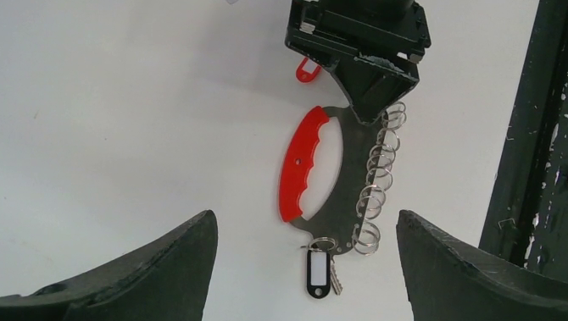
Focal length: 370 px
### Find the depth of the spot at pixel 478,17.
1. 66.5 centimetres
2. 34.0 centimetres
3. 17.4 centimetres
2

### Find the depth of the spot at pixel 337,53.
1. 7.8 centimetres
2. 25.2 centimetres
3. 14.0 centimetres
2

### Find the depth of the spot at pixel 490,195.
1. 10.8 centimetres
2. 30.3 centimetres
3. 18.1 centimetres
2

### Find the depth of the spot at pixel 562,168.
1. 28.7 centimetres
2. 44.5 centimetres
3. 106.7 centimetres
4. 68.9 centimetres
1

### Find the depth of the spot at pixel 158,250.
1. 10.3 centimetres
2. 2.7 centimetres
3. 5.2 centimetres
1

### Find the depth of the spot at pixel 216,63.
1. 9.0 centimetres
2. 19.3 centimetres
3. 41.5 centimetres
3

